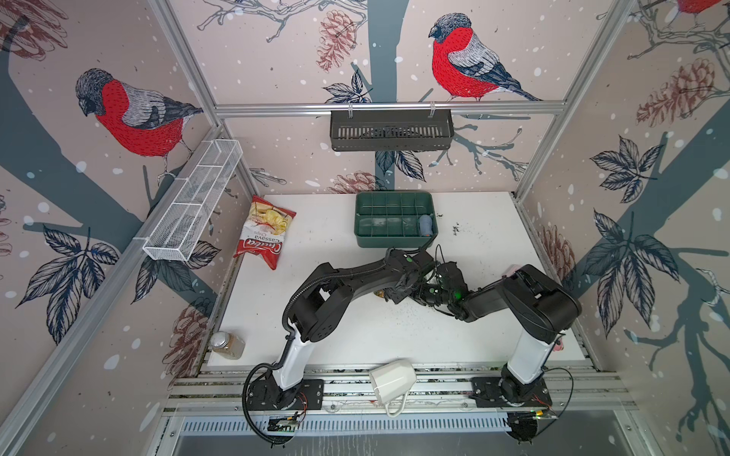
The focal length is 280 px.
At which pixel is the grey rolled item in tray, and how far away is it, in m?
(425, 222), 1.040 m
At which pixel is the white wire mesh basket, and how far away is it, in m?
(173, 236), 0.706 m
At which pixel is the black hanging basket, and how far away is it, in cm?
(350, 132), 94.7 cm
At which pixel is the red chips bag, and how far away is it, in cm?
(267, 223), 105.2 cm
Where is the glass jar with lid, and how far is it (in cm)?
(230, 346), 76.2 cm
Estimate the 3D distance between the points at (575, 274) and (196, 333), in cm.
124.6
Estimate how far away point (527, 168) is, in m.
1.16
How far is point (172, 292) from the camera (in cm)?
77.7
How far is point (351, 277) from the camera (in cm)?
53.9
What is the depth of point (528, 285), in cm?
57.3
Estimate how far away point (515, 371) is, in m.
0.64
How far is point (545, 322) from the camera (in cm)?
48.0
